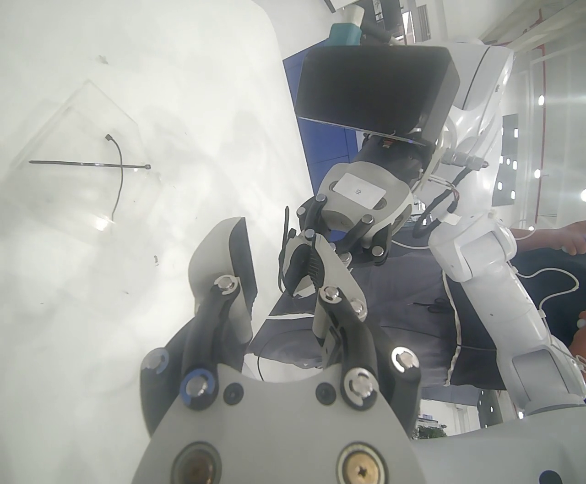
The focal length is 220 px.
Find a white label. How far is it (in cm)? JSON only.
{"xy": [353, 187], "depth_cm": 18.0}
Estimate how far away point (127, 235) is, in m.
0.216
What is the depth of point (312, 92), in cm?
10.3
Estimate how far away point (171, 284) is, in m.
0.255
